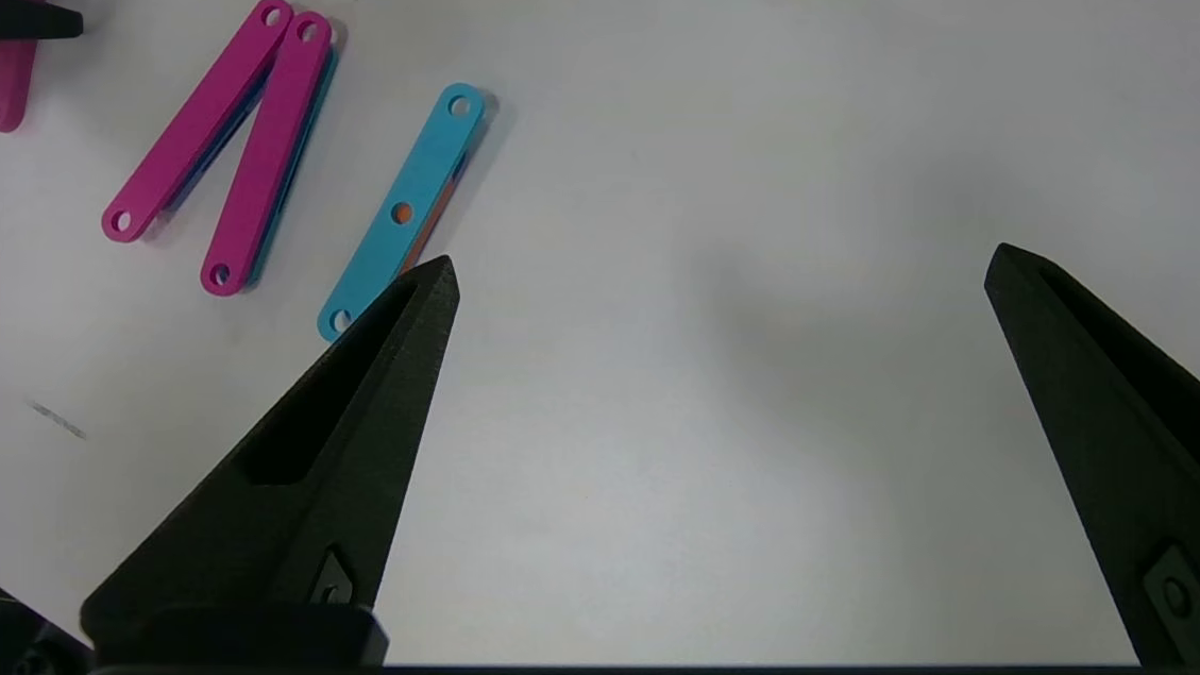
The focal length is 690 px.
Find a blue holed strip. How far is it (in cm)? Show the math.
Pixel: (444, 141)
Opposite edges: (382, 203), (428, 229)
Apparent size = √((428 - 382)² + (229 - 203)²) = 53 px
Real size ≈ 2.2 cm
Depth = focal length · real size / apparent size = 690 · 2.2 / 53 = 28.6 cm
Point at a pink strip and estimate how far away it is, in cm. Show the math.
Pixel: (166, 168)
Opposite edges: (113, 239), (287, 3)
Apparent size = √((287 - 113)² + (239 - 3)²) = 293 px
Real size ≈ 13.0 cm
Depth = focal length · real size / apparent size = 690 · 13.0 / 293 = 30.6 cm
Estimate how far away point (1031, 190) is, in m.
0.259
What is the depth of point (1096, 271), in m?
0.252
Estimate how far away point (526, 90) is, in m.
0.294
